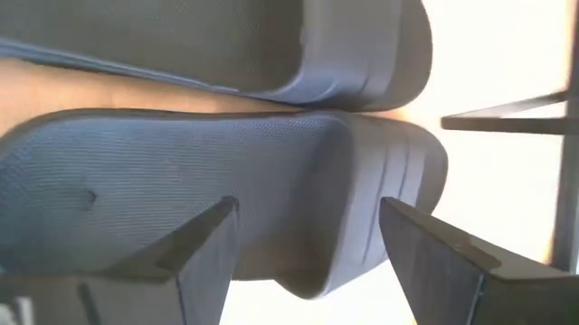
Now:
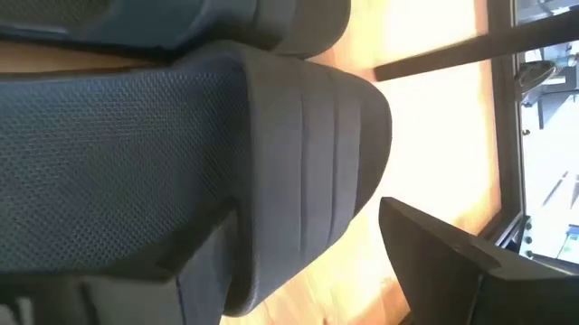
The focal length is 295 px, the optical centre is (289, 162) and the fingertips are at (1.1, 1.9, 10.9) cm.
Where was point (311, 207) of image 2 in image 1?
[375, 232]
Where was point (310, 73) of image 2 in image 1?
[392, 134]
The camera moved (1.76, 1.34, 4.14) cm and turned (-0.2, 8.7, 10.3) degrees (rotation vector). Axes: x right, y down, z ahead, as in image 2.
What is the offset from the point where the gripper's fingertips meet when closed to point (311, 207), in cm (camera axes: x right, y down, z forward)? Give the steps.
Match in image 1: (375, 232)
Lens distortion: small
With the camera's turn undone = (375, 232) rotated by (0.2, -8.7, -10.3) degrees = (339, 217)
Disparity in x = 339 − 311 = 28 px
Pixels from centre = 339 − 289 = 50 px
Depth = (focal length × move right − pixels from centre × move ahead) / disparity = (295 × 1.76 − 50 × 4.14) / 28 = (519.2 − 207) / 28 = 312.2 / 28 = 11.2 cm
Right of the camera = (x − centre x) × depth / focal length = (311 − 289) × 11.2 / 295 = 0.8 cm
Down from the camera = (y − centre y) × depth / focal length = (207 − 162) × 11.2 / 295 = 1.7 cm
Offset = (right, down, depth) − fingertips = (0.8, 1.7, 11.2) − (1.1, 1.9, 10.9) = (-0.3, -0.2, 0.3) cm
Would closing now pinch that exact spot? yes
